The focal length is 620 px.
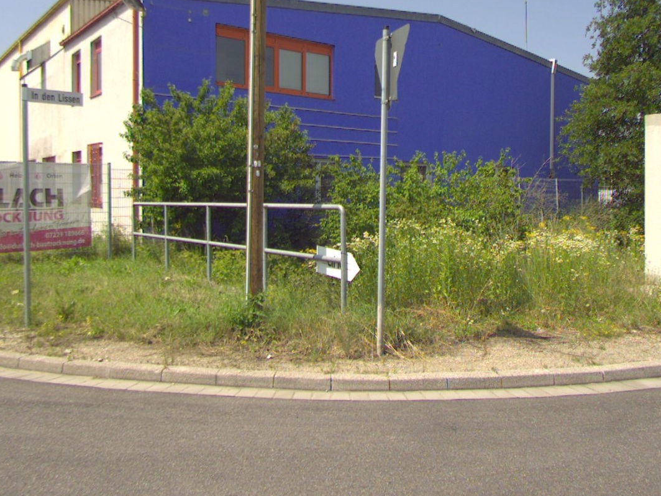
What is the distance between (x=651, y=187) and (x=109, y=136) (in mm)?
13753

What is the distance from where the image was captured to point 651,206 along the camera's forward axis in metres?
10.8

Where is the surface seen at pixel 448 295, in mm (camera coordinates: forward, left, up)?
(7774, -1464, -567)

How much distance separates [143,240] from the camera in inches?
529

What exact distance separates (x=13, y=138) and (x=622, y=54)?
26.7 metres

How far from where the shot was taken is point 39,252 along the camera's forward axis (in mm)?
12726

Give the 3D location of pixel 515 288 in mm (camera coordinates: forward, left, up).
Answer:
(8068, -2401, -500)

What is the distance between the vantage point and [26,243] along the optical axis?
12.3 m

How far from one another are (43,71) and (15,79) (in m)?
6.29

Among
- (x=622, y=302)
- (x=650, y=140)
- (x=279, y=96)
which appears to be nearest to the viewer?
(x=622, y=302)

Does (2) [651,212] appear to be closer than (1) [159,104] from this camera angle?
Yes

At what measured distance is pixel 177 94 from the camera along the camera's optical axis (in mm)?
14479

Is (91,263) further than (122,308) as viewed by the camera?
Yes

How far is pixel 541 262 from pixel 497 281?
63cm

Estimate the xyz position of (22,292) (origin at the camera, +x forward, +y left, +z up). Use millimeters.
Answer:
(7711, 3848, -525)

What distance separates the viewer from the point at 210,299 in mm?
7997

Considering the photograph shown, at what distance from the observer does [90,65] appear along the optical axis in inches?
731

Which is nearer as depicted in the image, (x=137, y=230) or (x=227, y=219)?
(x=137, y=230)

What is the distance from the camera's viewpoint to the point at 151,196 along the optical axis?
13.4 meters

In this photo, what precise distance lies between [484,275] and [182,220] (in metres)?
7.80

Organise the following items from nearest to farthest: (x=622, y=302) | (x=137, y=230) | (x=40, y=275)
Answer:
(x=622, y=302) → (x=40, y=275) → (x=137, y=230)

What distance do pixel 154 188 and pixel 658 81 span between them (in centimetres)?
1755

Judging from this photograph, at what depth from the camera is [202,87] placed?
47.5 feet
